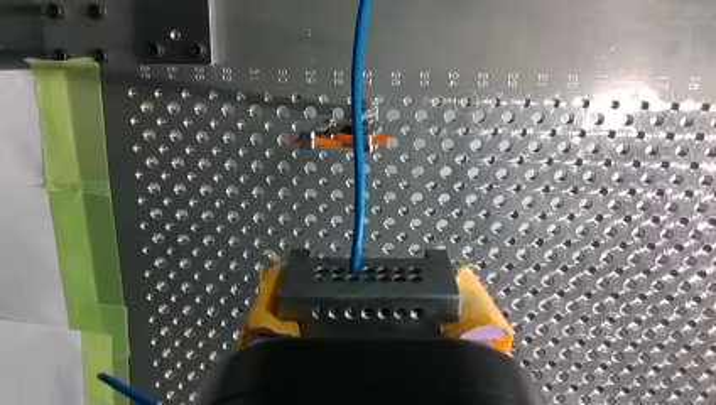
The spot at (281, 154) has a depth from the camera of 37 centimeters.
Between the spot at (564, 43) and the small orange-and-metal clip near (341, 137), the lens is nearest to the small orange-and-metal clip near (341, 137).
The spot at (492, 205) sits 37 centimeters from the camera.
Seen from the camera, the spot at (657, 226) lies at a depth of 37 centimeters.
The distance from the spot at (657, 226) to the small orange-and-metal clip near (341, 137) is 27 centimeters.
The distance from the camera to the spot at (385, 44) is 35 centimeters.
